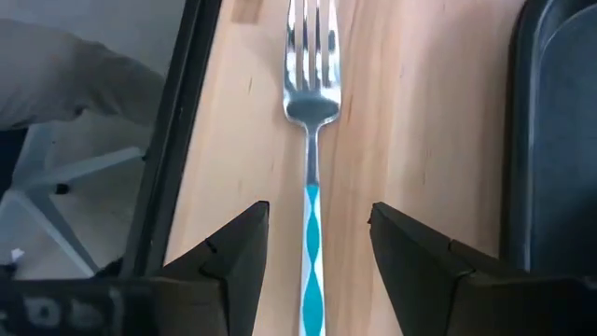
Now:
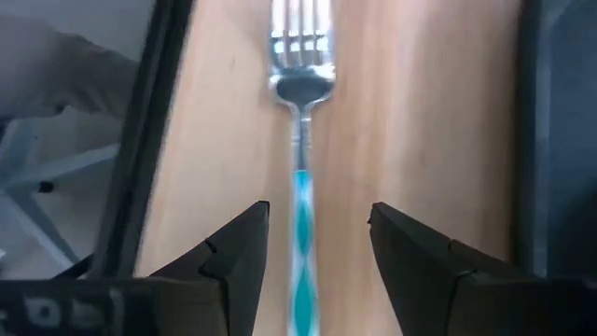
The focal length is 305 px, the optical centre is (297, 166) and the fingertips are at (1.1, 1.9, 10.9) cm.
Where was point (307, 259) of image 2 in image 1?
[314, 265]
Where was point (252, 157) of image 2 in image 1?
[267, 170]
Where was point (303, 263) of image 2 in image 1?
[311, 268]
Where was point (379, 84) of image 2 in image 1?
[382, 105]
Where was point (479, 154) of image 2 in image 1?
[475, 170]
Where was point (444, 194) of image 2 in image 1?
[442, 207]
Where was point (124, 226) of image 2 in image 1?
[151, 232]
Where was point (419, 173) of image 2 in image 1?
[419, 188]
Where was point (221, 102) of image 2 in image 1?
[239, 119]
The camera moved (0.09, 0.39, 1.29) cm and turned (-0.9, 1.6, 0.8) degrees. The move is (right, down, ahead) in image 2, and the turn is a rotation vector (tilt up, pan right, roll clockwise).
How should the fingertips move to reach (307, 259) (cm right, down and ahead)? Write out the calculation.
In image 1: (314, 265)
Lens distortion: small
Corrected for the turn = (314, 265) rotated by (0.9, -1.6, -0.8) degrees = (307, 259)
Shift in x = 307 - 307 = 0 px, too small to triangulate
Depth ≈ 11.1 cm
Right of the camera = (x - centre x) * depth / focal length = (307 - 297) * 11.1 / 305 = 0.4 cm
Down from the camera = (y - centre y) * depth / focal length = (259 - 166) * 11.1 / 305 = 3.4 cm
Offset = (right, down, depth) - fingertips = (0.4, 3.4, 11.1) - (1.1, 1.9, 10.9) = (-0.7, 1.5, 0.2) cm
Between the fingers? maybe
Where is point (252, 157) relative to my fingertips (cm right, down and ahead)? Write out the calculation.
In image 1: (267, 170)
Lens distortion: small
Corrected for the turn = (267, 170) rotated by (0.9, -1.6, -0.8) degrees = (258, 166)
Shift in y = 166 - 157 = 9 px, too small to triangulate
Depth ≈ 12.6 cm
Right of the camera = (x - centre x) * depth / focal length = (252 - 297) * 12.6 / 305 = -1.9 cm
Down from the camera = (y - centre y) * depth / focal length = (157 - 166) * 12.6 / 305 = -0.4 cm
Offset = (right, down, depth) - fingertips = (-1.9, -0.4, 12.6) - (1.1, 1.9, 10.9) = (-3.0, -2.3, 1.7) cm
Between the fingers? no
